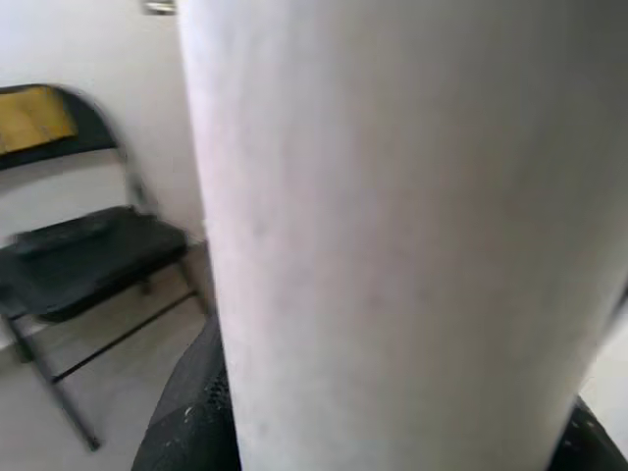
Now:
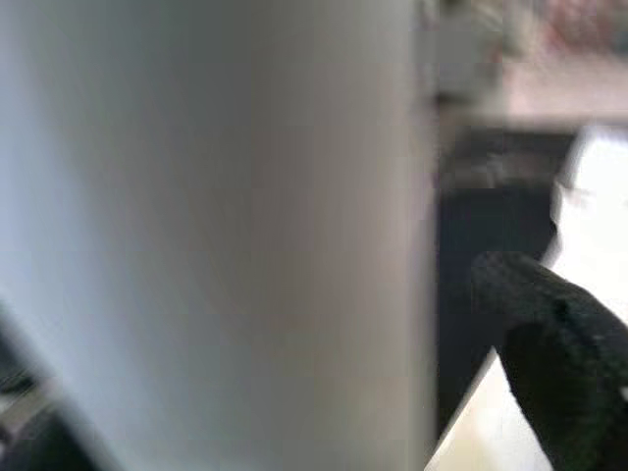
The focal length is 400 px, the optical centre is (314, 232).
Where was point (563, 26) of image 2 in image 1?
out of view
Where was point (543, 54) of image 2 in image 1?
out of view
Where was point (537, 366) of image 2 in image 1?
on the gripper
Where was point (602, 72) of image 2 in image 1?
out of view
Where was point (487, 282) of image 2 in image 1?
on the gripper
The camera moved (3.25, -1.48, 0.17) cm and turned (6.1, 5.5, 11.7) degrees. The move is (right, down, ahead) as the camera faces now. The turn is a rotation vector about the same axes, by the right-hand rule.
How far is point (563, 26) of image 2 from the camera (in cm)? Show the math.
In image 1: out of view, so can't triangulate
Depth ≈ 84.6 cm
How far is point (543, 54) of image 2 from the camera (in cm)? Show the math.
In image 1: out of view, so can't triangulate
Depth ≈ 87.0 cm
